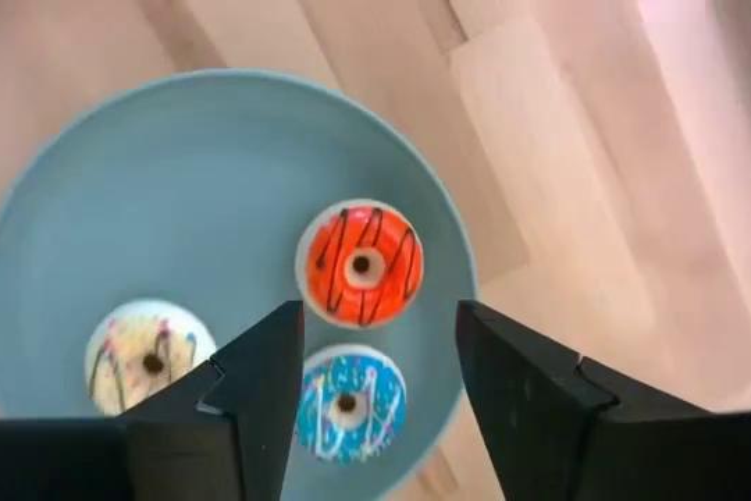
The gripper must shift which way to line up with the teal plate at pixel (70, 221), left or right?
left

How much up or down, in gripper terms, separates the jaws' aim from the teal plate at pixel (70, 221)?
up by 0.006 m

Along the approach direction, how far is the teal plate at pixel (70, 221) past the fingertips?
about 0.067 m

